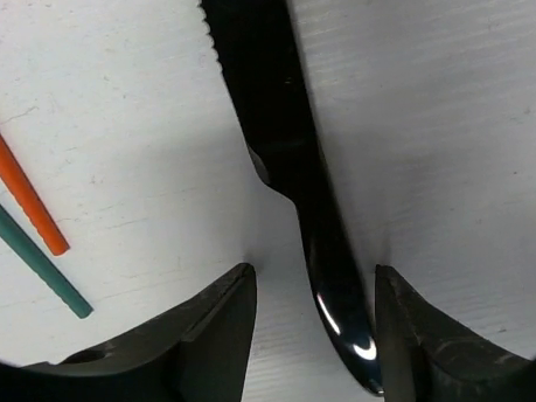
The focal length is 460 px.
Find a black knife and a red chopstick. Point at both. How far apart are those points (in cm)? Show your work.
Black knife: at (271, 92), depth ≈ 11.5 cm
Red chopstick: at (12, 179), depth ≈ 13.0 cm
Difference across the image ≈ 7.9 cm
Depth difference = 13.0 − 11.5 = 1.5 cm
Total distance = √(difference across the image² + depth difference²) = √(7.9² + 1.5²) = 8.0 cm
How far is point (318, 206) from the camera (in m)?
0.134
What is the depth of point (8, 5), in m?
0.105
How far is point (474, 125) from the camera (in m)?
0.119
